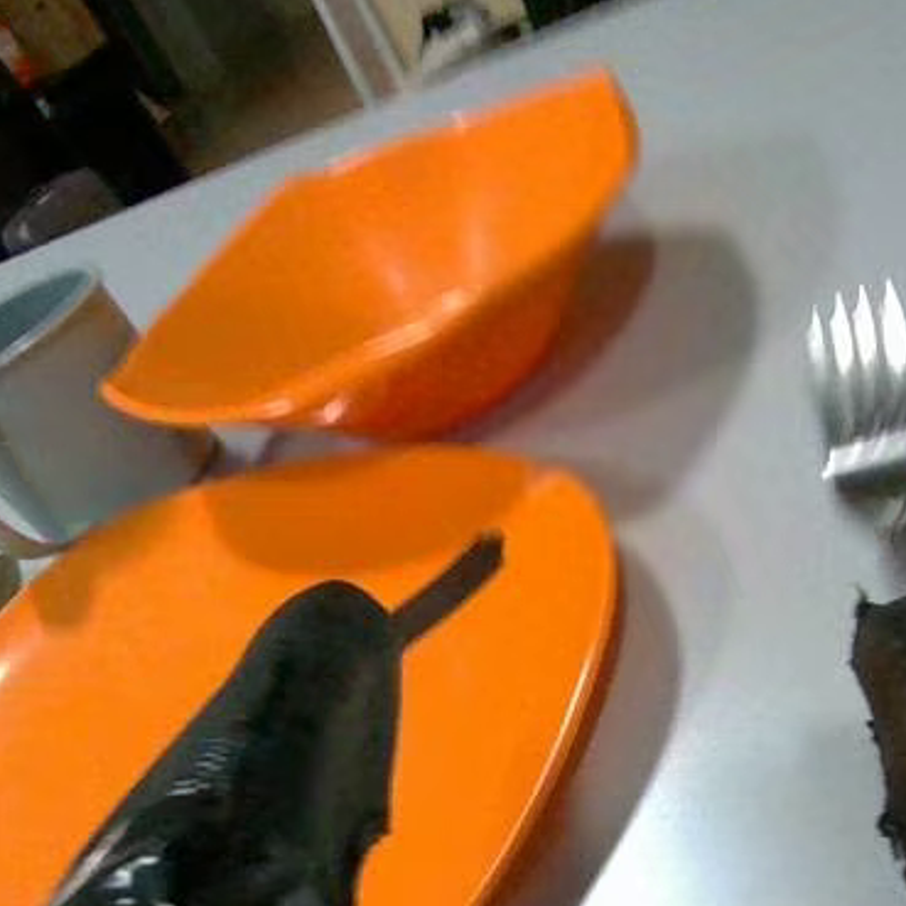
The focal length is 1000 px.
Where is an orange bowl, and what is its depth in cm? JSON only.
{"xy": [398, 283], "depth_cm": 39.8}
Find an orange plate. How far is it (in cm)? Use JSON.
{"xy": [109, 651], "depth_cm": 31.1}
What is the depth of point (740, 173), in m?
0.39
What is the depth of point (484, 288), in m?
0.27
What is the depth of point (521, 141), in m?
0.37
